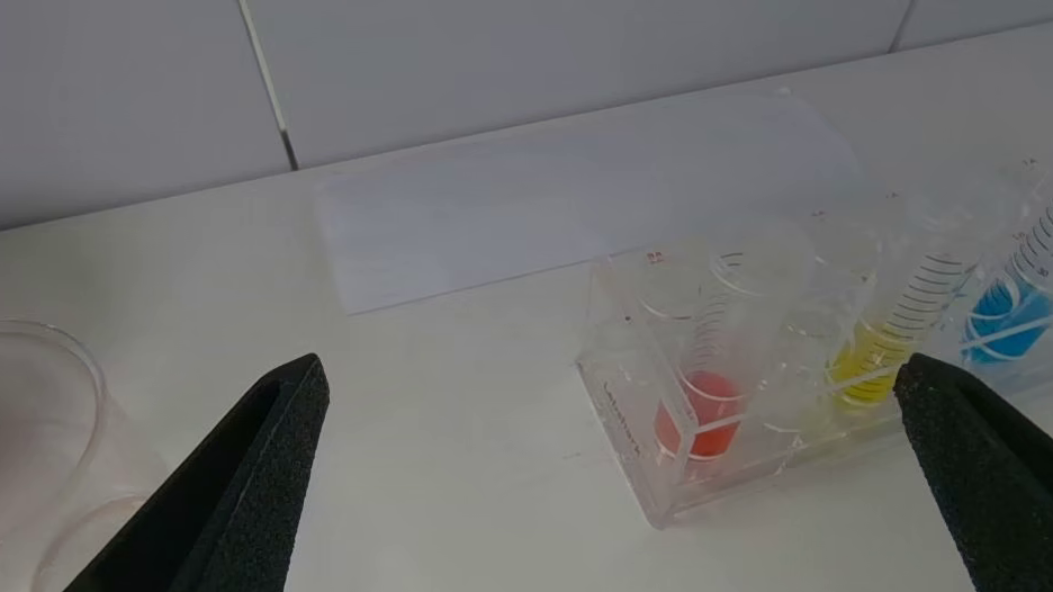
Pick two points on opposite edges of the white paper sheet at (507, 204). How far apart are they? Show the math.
Physical size ≈ 30.3 cm
Opposite edges: (326, 246), (833, 129)
Size in the image = √((833 − 326)² + (246 − 129)²) = 520 px
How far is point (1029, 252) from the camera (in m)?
0.277
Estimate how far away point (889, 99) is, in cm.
45.8
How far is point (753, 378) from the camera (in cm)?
25.6
